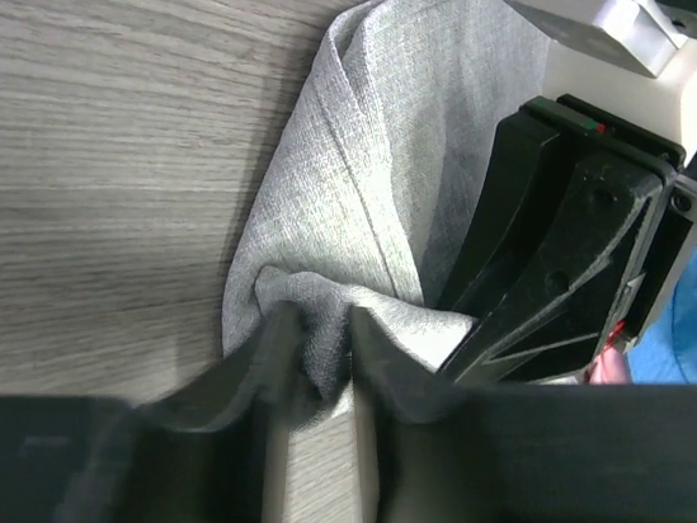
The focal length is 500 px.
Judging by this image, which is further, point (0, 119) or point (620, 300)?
point (620, 300)

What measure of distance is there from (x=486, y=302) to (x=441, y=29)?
0.360 feet

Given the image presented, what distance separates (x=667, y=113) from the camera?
0.15m

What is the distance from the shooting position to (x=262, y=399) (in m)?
0.08

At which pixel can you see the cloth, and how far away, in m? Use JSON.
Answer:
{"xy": [357, 175], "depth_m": 0.159}

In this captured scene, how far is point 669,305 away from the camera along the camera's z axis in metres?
0.40

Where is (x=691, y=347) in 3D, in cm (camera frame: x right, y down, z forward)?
(26.6, 6.7, 39.3)

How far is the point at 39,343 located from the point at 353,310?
0.257 ft

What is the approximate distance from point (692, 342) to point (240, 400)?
42.5cm

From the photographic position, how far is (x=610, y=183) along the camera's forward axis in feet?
0.49

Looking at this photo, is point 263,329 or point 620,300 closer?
point 263,329

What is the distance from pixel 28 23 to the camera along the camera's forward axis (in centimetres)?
10.5

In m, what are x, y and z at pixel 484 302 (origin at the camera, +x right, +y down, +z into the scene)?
(0.052, 0.016, 0.194)

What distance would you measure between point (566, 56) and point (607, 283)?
0.260 ft

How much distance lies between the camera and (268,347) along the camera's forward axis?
0.340ft

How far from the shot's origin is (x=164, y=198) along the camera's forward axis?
13.5 centimetres

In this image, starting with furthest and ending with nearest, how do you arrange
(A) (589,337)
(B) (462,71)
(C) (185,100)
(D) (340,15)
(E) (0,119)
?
(B) (462,71) → (A) (589,337) → (D) (340,15) → (C) (185,100) → (E) (0,119)

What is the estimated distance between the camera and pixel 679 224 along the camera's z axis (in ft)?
0.55
